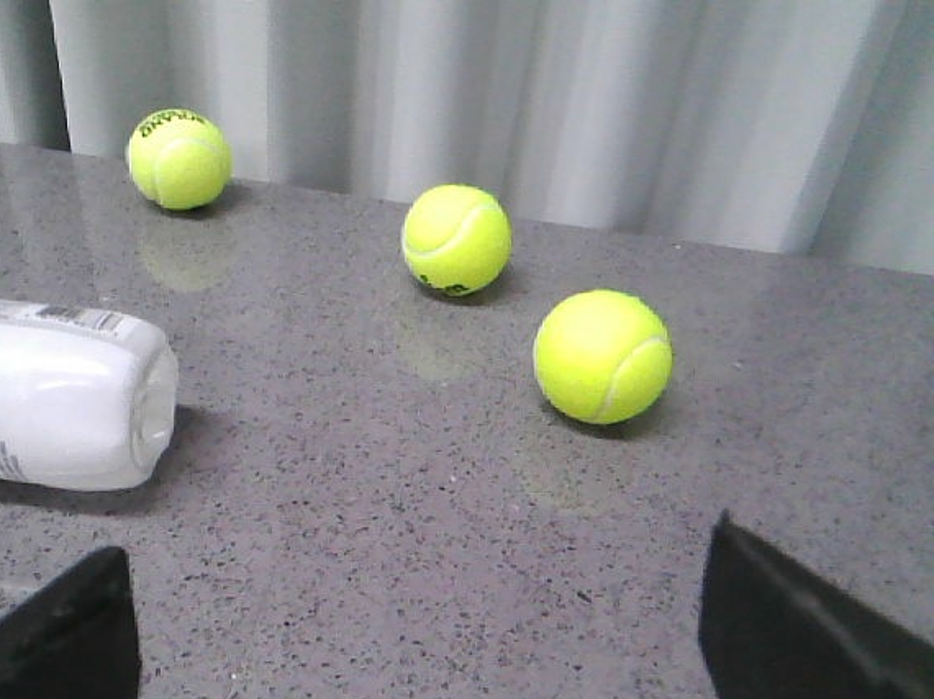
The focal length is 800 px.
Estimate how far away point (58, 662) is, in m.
0.090
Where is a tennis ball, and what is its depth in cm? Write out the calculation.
Position in the image: (600, 344)
Edges: (533, 356), (671, 356)
Size in pixels = 671 - 533 = 138 px
Actual size: about 6.6 cm
Distance from the camera = focal length * actual size / size in pixels = 800 * 6.6 / 138 = 38.3 cm
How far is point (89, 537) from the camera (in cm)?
32.5
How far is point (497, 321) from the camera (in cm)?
49.0
